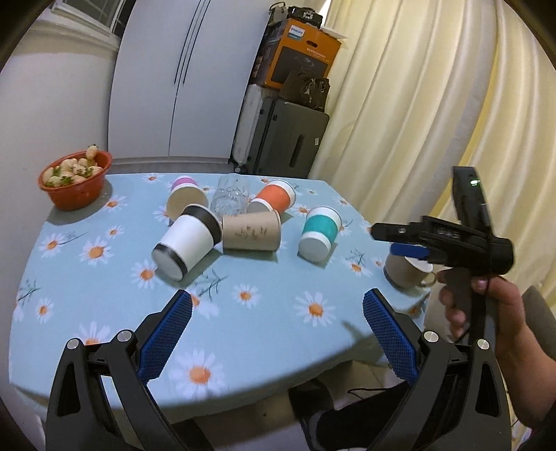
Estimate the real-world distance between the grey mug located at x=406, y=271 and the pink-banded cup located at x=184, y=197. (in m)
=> 0.423 meters
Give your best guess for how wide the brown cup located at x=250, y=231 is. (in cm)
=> 5.9 centimeters
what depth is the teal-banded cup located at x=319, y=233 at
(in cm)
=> 35.7 centimeters
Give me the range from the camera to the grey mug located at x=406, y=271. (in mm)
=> 354 millimeters
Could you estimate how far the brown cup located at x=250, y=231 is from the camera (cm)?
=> 32.0 centimeters
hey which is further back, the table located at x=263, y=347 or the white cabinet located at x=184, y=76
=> The white cabinet
